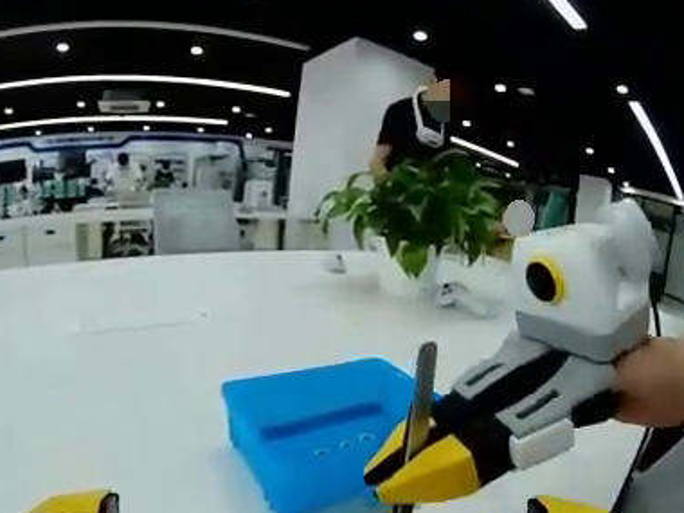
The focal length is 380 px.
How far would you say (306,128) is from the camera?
11.386 feet

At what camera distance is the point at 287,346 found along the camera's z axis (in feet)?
1.663

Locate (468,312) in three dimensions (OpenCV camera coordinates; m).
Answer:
(0.272, 0.113, 0.775)

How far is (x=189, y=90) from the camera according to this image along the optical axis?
4622 millimetres

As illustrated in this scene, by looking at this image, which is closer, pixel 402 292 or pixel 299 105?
pixel 402 292

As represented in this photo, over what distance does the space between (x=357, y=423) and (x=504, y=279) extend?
1.070 m

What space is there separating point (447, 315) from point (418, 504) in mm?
529

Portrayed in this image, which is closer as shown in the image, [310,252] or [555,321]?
[555,321]

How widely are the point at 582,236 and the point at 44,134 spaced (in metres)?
6.002

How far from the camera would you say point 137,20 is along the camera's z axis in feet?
8.949

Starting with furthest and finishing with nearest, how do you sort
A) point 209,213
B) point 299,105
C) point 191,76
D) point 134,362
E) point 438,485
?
point 191,76 > point 299,105 > point 209,213 > point 134,362 > point 438,485

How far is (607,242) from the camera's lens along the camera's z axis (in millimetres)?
153

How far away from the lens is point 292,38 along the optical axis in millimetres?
3370

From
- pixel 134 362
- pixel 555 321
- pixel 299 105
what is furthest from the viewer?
pixel 299 105

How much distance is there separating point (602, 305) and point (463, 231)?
1.972ft

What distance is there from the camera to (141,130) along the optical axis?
454.4cm

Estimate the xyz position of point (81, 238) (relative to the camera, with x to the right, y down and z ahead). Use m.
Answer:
(-1.881, -0.205, 2.309)

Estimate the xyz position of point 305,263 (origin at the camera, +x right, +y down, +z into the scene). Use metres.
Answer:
(-0.106, 0.021, 1.092)

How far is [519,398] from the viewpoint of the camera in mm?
188

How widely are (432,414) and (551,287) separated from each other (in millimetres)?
92

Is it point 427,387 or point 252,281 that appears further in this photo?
point 252,281

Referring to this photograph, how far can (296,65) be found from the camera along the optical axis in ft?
13.818

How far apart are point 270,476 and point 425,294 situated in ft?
2.184
